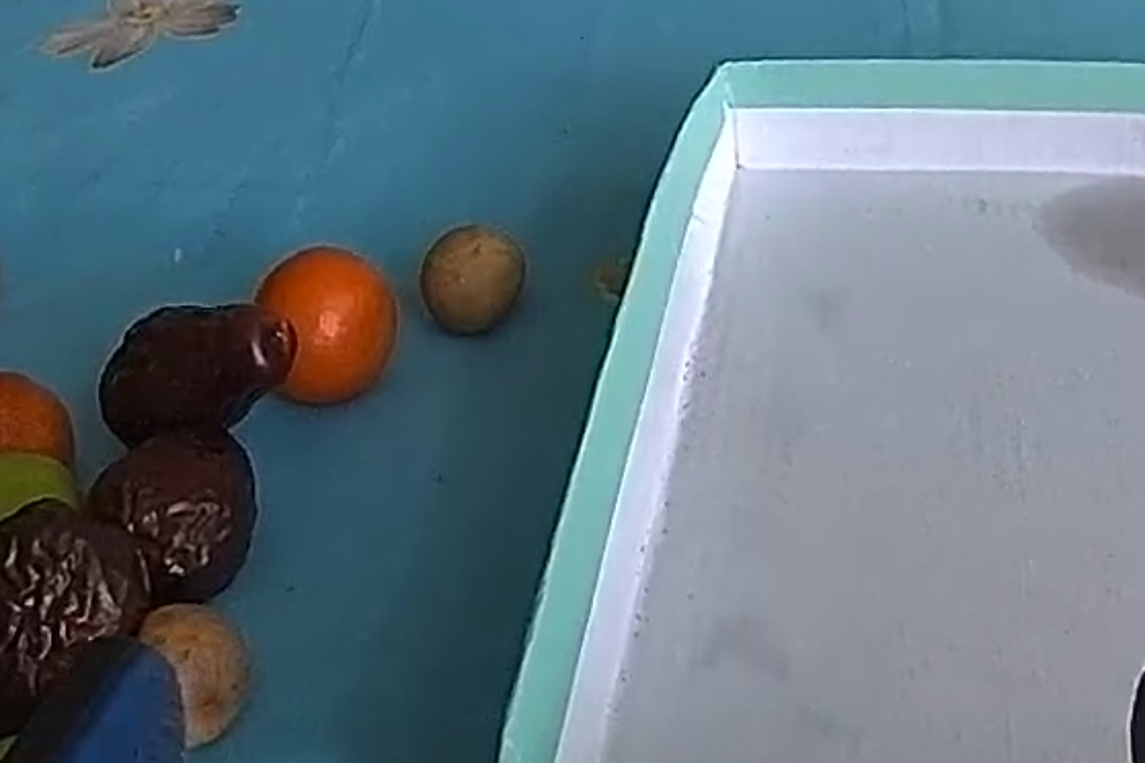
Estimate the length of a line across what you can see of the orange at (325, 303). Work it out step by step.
True size ≈ 3.5 cm
Edges: (311, 249), (352, 397)
Size in the image = √((352 − 311)² + (397 − 249)²) = 154 px
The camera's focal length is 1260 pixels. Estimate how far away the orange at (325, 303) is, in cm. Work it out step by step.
Distance = focal length × true size ÷ size in the image = 1260 × 3.5 ÷ 154 = 28.6 cm
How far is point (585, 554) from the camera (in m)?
0.206
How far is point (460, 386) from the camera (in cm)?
28.7
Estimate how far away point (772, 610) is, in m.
0.223
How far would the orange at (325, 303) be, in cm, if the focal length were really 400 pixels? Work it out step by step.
Distance = focal length × true size ÷ size in the image = 400 × 3.5 ÷ 154 = 9.1 cm
